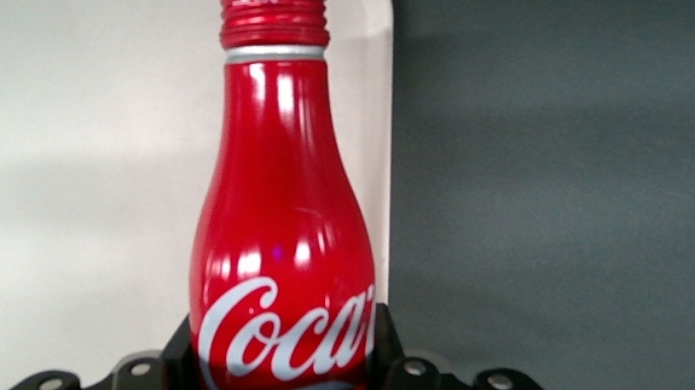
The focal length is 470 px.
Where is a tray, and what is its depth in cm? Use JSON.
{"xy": [73, 57], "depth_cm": 20.1}
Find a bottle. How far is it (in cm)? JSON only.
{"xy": [282, 274], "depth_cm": 10.2}
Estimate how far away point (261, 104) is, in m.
0.11
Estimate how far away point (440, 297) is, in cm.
21.0
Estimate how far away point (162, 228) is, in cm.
21.0
